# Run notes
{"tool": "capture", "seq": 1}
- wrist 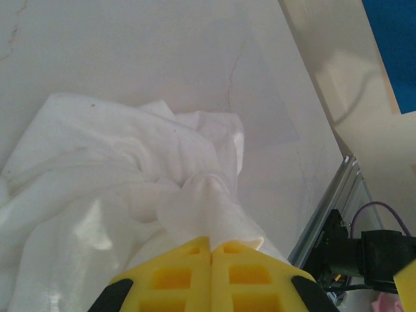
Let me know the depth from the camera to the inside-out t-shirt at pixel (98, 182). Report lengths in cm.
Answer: About 18.7 cm.
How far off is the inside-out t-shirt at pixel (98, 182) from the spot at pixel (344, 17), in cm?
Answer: Best guess: 60.3 cm.
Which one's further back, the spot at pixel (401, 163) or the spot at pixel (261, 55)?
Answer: It would be the spot at pixel (401, 163).
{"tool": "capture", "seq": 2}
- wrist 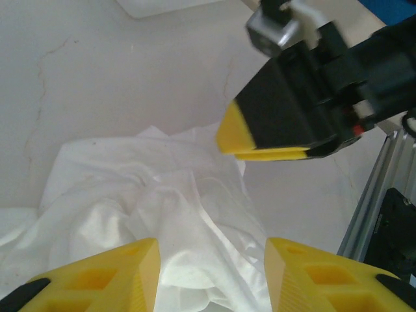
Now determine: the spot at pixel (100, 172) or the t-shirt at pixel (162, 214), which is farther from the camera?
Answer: The spot at pixel (100, 172) is deeper.
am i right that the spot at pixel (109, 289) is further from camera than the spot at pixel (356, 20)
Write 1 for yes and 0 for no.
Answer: 0
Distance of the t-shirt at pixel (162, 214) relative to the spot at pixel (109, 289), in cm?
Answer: About 12.4 cm apart.
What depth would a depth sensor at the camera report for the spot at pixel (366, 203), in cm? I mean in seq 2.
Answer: Roughly 42.9 cm.
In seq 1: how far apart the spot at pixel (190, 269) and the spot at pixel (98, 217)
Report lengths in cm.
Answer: Just about 12.1 cm.
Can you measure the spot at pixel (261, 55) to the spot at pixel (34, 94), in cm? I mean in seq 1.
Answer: About 36.7 cm apart.
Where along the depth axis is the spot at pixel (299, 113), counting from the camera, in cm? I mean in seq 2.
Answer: 14.5 cm or so.
